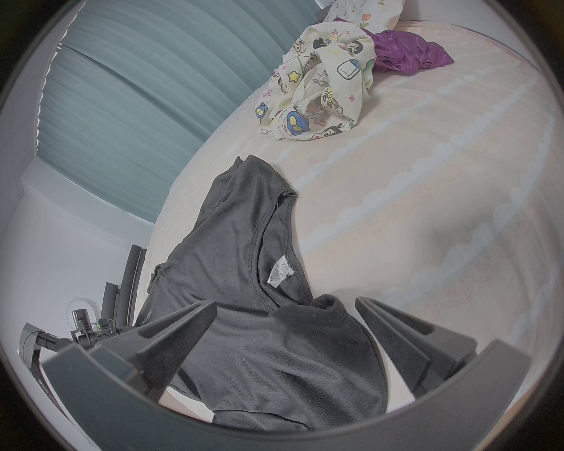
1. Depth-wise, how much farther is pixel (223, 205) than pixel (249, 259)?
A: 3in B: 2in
A
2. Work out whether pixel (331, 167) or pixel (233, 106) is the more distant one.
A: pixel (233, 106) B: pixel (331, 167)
A
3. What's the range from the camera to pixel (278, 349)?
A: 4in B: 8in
A
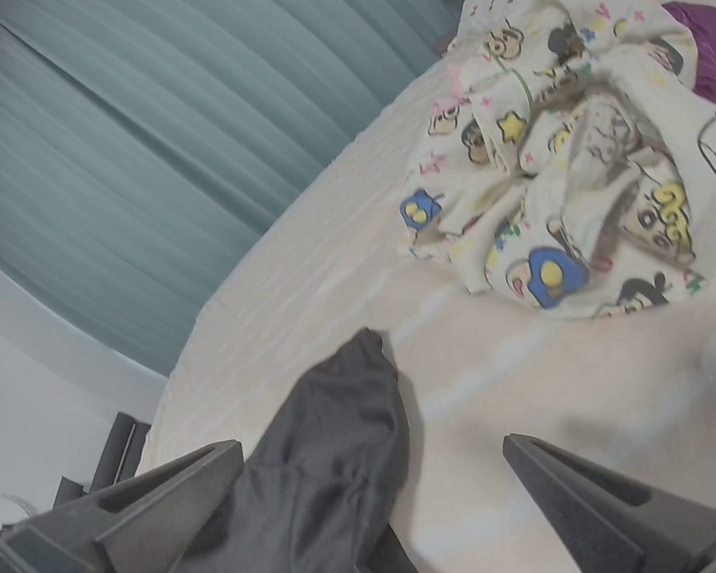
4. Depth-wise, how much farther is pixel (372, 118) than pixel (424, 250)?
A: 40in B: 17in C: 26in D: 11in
A
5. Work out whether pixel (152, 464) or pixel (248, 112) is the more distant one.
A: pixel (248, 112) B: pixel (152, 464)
A
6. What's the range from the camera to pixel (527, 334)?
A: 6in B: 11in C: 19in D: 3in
A
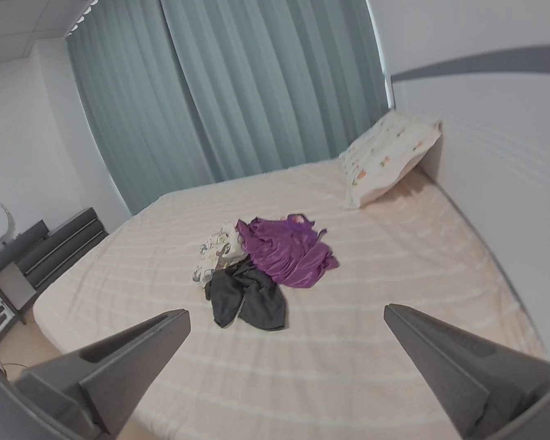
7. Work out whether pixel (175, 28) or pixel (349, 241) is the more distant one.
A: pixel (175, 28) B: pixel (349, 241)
A
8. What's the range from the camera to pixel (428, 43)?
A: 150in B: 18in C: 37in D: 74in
B
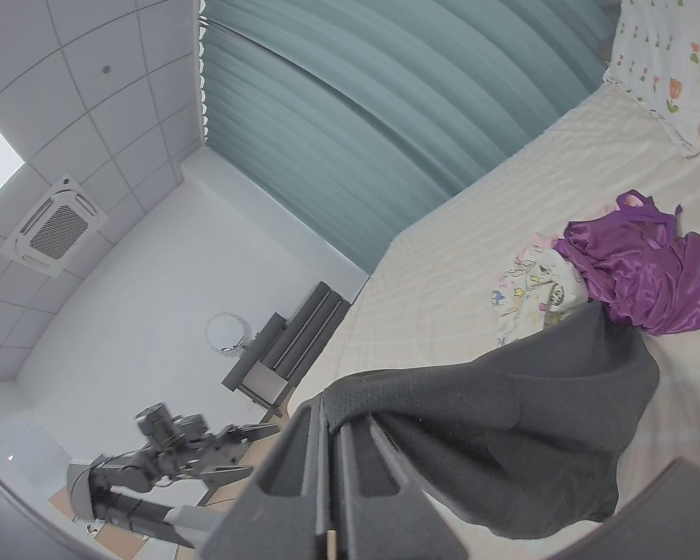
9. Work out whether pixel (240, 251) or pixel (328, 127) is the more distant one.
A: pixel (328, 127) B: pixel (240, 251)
B
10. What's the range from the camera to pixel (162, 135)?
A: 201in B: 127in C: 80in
C
